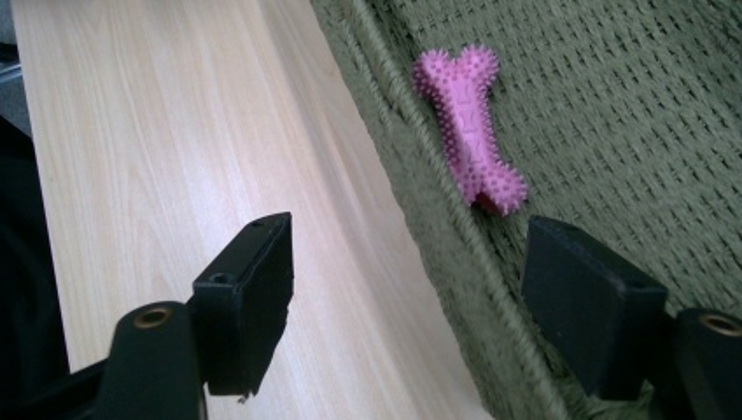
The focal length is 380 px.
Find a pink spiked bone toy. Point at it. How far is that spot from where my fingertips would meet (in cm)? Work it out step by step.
Where the fingertips would meet: at (400, 232), depth ≈ 11.2 cm
Pink spiked bone toy: at (452, 81), depth ≈ 24.6 cm
Ahead = object depth − fingertip depth = 24.6 − 11.2 = 13.4 cm
Right of the fingertips ≈ 4.4 cm
Down from the fingertips ≈ -9.0 cm
Straight-line distance = √(ahead² + right² + down²) = √(13.4² + 4.4² + (-9.0)²) = 16.7 cm
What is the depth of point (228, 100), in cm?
29.5
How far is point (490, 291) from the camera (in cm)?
12.4
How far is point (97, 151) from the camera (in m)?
0.294
